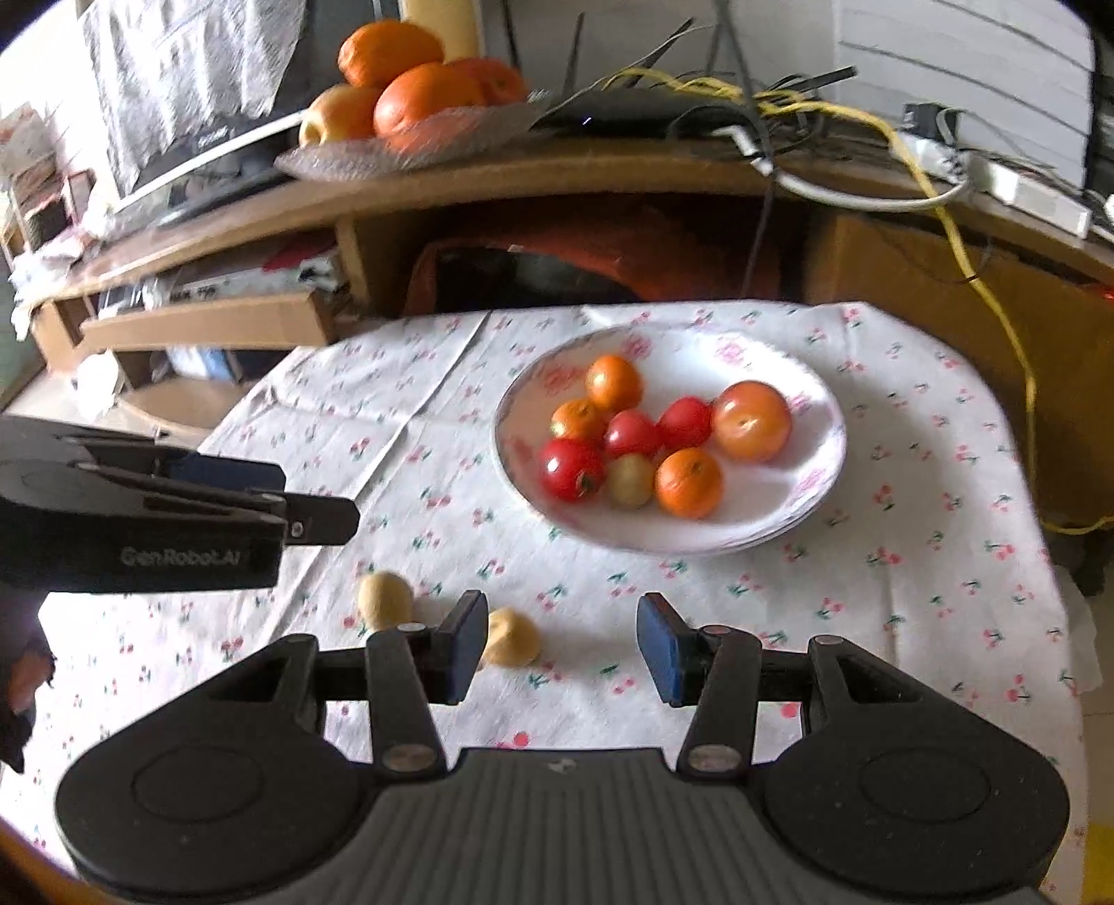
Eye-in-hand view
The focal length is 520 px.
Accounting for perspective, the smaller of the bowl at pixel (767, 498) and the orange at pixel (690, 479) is the orange.
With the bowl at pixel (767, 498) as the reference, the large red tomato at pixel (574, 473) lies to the left in the picture.
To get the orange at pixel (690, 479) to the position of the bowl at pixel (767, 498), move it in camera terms 4 cm to the right, 1 cm down and 1 cm forward.
